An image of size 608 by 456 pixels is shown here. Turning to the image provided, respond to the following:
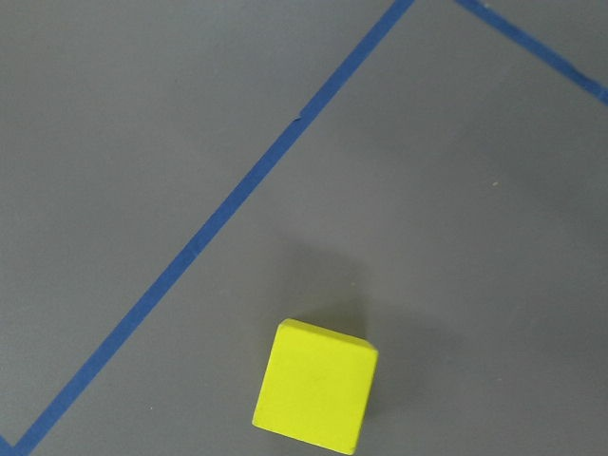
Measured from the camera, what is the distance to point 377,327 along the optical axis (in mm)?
262

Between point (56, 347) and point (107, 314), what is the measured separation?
1.41 inches

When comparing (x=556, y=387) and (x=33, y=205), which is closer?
(x=556, y=387)

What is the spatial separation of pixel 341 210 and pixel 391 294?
0.060 m

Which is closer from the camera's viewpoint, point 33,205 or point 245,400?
point 245,400

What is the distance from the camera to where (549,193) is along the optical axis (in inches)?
10.67

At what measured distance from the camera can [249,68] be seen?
288mm

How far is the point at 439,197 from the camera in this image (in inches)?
10.71

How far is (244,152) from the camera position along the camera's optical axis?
0.280 metres

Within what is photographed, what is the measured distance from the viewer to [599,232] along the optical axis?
26.7 cm

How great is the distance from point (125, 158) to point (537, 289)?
0.874 feet

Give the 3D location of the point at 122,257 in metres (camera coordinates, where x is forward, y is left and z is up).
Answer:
(0.273, 0.112, -0.017)

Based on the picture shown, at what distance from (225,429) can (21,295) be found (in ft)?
0.492

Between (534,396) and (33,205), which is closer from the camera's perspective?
(534,396)

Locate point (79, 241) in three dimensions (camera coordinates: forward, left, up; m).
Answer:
(0.275, 0.140, -0.007)

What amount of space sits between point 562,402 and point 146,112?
0.308 metres

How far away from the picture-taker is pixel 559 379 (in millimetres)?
255

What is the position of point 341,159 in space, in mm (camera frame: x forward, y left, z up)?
(277, -24, 45)

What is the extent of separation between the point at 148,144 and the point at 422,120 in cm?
17.5

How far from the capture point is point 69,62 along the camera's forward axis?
0.959 feet

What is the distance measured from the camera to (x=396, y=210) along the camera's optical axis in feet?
0.891
